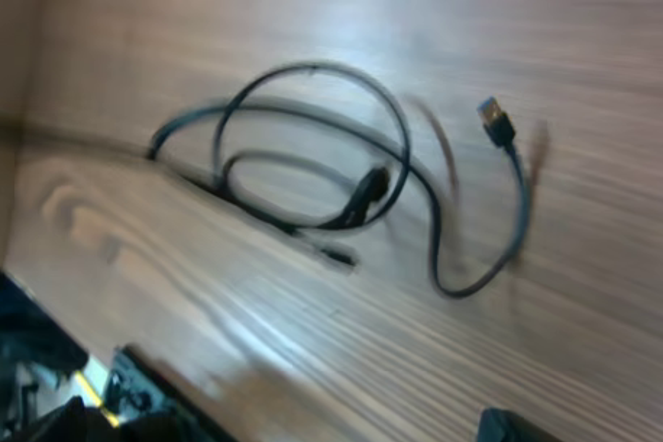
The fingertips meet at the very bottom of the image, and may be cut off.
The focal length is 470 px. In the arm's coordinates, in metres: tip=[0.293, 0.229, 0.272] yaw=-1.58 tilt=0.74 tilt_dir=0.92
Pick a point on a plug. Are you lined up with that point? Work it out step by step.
Plug: at (497, 122)
Spot straight below the gripper: (529, 307)
Gap right in the picture ≈ -0.020 m
Gap up in the picture ≈ 0.127 m
Picture right, in the arm's axes = (cos(yaw), sin(yaw)) = (cos(-1.58), sin(-1.58)) = (-0.009, -1.000)
Picture up, in the arm's axes = (-sin(yaw), cos(yaw)) = (1.000, -0.009)
Move = gap right × picture right + gap up × picture up = -0.020 × (-0.009, -1.000) + 0.127 × (1.000, -0.009) = (0.127, 0.019) m
New position = tip + move = (0.293, 0.229) + (0.127, 0.019) = (0.420, 0.248) m
Distance to move = √(0.127² + 0.019²) = 0.128 m
Lined up (within 0.02 m)? 0.128 ≥ 0.02, so no
